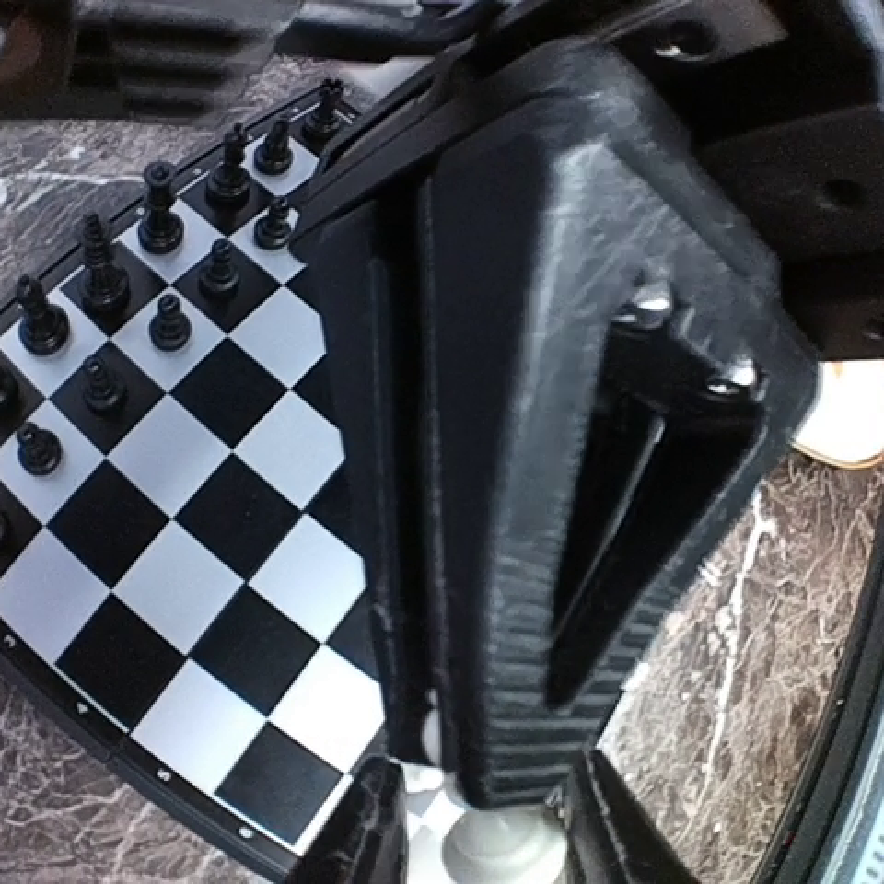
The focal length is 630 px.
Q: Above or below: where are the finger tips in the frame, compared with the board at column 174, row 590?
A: below
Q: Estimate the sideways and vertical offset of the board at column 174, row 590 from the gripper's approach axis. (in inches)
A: 3.9 left, 1.2 down
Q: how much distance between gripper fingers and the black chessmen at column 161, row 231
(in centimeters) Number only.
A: 21.6
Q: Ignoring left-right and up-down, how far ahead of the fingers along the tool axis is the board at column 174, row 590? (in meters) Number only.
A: 0.086
